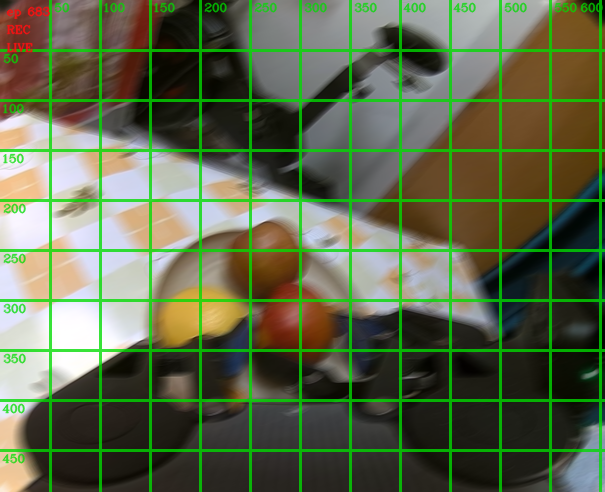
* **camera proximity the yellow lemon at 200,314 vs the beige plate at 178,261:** The yellow lemon
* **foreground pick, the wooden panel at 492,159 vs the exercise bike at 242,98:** The wooden panel
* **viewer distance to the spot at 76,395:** 50 mm
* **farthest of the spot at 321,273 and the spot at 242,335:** The spot at 321,273
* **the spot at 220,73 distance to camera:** 788 mm
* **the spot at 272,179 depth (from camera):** 969 mm
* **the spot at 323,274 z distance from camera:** 278 mm
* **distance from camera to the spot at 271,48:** 896 mm
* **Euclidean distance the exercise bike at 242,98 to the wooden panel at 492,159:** 588 mm
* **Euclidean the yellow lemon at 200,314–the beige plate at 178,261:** 66 mm
